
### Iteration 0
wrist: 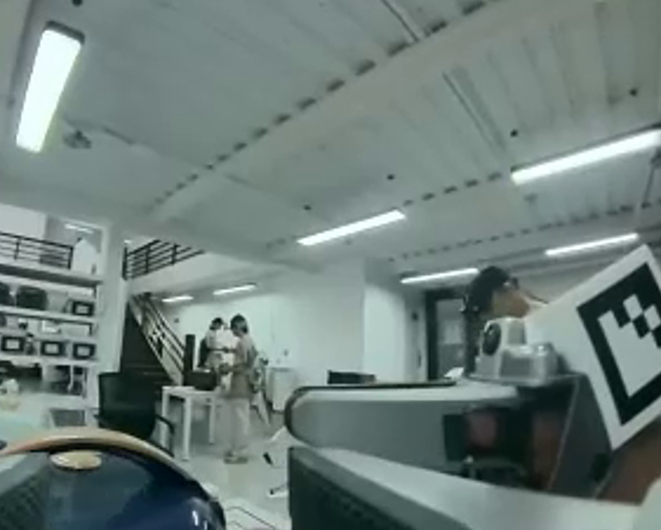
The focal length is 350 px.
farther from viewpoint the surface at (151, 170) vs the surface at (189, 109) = surface at (151, 170)
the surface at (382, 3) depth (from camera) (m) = 1.72

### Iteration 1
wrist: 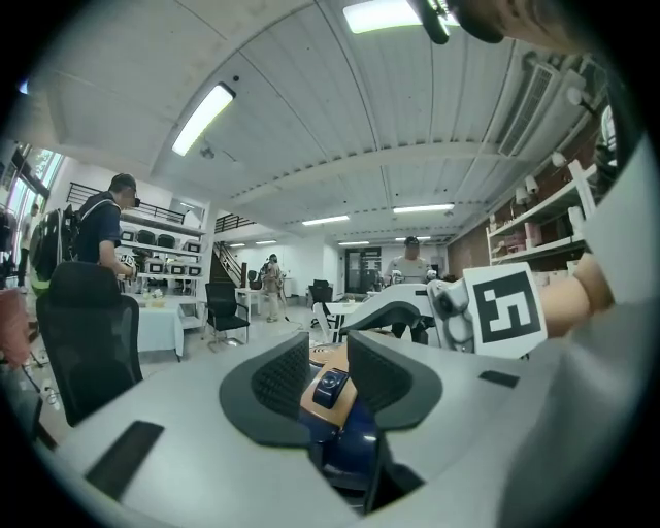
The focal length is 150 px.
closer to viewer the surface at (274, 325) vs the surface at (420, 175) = surface at (420, 175)
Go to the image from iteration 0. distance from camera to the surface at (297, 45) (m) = 1.92

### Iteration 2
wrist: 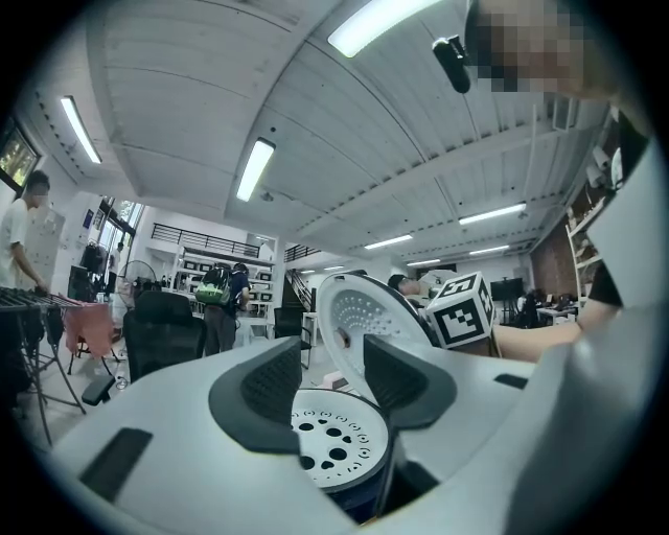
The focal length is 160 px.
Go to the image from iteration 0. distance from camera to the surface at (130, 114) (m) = 2.15
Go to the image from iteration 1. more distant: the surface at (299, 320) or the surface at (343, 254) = surface at (343, 254)
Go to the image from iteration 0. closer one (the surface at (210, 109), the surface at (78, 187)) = surface at (210, 109)
